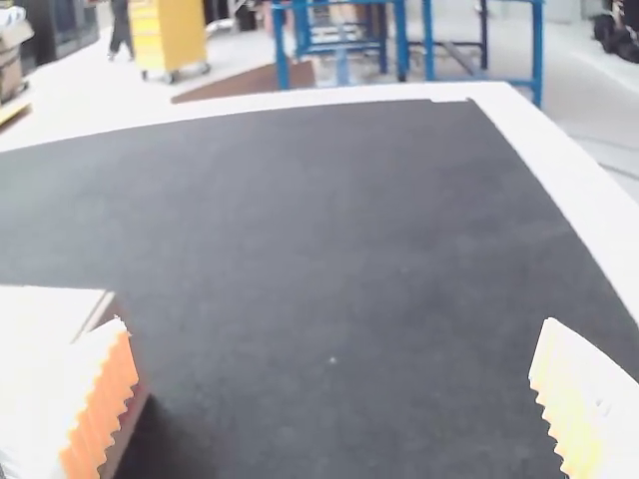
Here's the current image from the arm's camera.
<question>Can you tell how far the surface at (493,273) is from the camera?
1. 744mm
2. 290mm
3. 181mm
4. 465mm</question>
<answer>4</answer>
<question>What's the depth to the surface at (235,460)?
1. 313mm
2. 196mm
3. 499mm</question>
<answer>1</answer>
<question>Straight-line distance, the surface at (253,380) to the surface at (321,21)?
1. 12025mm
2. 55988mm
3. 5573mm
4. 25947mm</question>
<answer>3</answer>
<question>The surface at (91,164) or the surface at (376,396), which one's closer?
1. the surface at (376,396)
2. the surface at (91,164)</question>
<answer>1</answer>
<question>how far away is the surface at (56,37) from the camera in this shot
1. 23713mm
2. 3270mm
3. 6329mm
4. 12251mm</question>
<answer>3</answer>
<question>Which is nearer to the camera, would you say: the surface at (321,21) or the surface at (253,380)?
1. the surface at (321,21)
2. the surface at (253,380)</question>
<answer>2</answer>
